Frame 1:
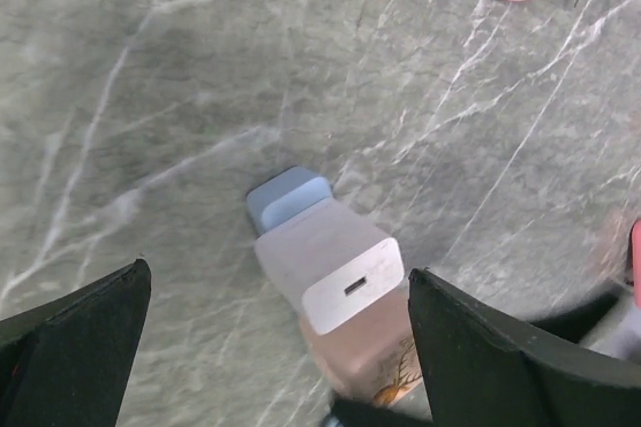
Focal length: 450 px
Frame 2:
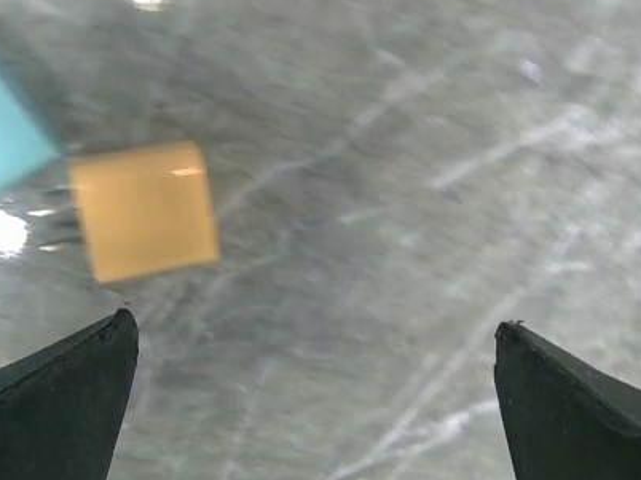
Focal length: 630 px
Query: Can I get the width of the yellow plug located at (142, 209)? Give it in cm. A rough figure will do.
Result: From the image, the width of the yellow plug located at (142, 209) is estimated at 4 centimetres.
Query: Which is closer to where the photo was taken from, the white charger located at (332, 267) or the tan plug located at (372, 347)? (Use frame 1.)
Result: Of the white charger located at (332, 267) and the tan plug located at (372, 347), the lower depth value goes to the white charger.
